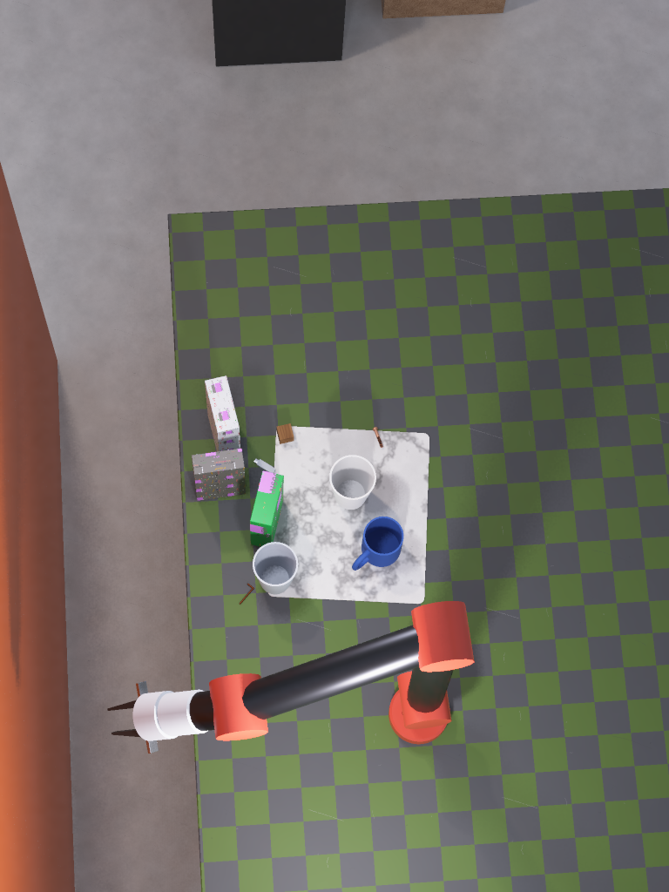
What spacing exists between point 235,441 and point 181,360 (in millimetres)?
243

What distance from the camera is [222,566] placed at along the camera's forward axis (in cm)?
370.6

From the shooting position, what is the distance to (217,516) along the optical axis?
3732 millimetres

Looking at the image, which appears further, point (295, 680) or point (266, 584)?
point (266, 584)

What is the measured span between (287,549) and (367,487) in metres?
0.203

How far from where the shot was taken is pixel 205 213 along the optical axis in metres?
3.899

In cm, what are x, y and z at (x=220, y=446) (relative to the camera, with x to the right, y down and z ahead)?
(-19.5, 0.1, 365.7)

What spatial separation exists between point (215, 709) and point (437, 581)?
692 millimetres

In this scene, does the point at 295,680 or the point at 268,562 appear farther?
the point at 268,562

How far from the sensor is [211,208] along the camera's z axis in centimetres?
475.8

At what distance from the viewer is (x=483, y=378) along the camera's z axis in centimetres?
382.1

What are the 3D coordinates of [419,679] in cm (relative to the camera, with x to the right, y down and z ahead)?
(12.9, 35.4, 322.8)

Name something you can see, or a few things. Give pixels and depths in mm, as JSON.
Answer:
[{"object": "box", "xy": [266, 509], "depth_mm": 3573}]

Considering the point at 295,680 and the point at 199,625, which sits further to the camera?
the point at 199,625

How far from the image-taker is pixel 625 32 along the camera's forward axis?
4.917m

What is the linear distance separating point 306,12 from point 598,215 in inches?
41.21

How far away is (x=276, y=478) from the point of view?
11.775ft

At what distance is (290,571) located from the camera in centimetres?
367.0
